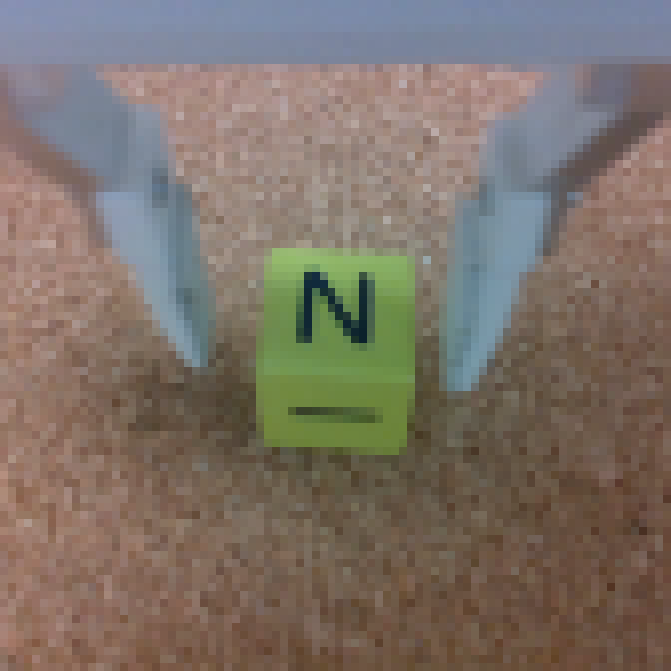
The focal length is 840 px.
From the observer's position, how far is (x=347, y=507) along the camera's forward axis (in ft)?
0.646

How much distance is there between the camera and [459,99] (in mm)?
277

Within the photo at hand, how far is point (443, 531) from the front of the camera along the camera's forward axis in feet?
0.637

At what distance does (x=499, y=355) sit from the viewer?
0.222 m

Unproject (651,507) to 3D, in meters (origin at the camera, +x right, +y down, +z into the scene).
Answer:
(0.072, 0.040, 0.199)

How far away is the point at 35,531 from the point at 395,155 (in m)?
0.149

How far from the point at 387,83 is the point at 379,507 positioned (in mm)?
150

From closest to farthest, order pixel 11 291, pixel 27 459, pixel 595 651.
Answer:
pixel 595 651 → pixel 27 459 → pixel 11 291

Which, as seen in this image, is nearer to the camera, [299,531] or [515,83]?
[299,531]

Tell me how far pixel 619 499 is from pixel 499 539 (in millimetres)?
31

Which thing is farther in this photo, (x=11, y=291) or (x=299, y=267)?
(x=11, y=291)

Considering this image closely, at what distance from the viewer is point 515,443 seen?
207 millimetres

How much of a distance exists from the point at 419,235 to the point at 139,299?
0.081 metres

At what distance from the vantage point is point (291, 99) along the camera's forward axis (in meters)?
0.275

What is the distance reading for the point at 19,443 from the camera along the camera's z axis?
0.206 metres

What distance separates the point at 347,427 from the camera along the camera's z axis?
194 mm

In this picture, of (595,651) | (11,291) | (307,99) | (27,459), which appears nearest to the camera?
(595,651)

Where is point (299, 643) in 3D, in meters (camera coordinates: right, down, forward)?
(-0.009, 0.065, 0.180)

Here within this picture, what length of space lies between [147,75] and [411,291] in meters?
0.144

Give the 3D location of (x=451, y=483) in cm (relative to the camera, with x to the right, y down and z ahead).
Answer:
(2.6, 3.5, 20.1)

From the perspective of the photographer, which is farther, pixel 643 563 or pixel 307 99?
pixel 307 99

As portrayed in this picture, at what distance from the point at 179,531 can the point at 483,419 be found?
0.078 m

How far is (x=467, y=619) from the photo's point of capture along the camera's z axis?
183mm
